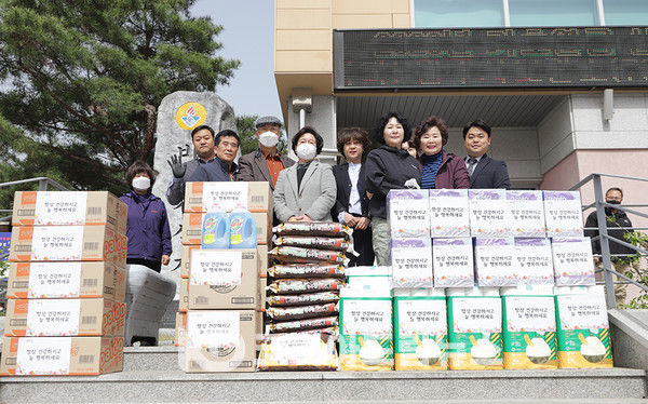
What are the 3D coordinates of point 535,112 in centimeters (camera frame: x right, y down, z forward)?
(330, -139, 830)

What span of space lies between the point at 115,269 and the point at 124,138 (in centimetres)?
1099

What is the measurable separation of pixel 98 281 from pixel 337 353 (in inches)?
58.4

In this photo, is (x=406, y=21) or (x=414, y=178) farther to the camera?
(x=406, y=21)

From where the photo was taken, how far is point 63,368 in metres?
3.00

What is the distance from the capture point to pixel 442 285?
3088 mm

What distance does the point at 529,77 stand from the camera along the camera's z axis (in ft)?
24.2

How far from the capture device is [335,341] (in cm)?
322

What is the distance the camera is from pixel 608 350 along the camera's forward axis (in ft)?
10.1

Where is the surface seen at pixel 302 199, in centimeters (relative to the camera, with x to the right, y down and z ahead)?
(-16, -2, 391)

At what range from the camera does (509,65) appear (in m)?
7.42

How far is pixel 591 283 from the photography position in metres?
3.21

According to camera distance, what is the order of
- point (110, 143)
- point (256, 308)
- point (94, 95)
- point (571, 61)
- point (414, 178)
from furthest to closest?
point (110, 143) > point (94, 95) > point (571, 61) > point (414, 178) > point (256, 308)

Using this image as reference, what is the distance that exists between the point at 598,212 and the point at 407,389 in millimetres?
2154

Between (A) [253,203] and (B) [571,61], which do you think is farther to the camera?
(B) [571,61]

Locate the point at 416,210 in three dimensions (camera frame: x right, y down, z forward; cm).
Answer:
(56, 5, 322)

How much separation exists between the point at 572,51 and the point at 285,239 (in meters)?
5.91

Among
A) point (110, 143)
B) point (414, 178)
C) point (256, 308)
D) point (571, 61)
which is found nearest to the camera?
point (256, 308)

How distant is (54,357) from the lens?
3.02 metres

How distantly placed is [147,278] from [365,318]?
172cm

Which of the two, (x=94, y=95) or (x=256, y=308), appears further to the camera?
(x=94, y=95)

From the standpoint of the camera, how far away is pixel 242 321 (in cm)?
299

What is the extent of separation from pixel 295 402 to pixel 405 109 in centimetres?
609
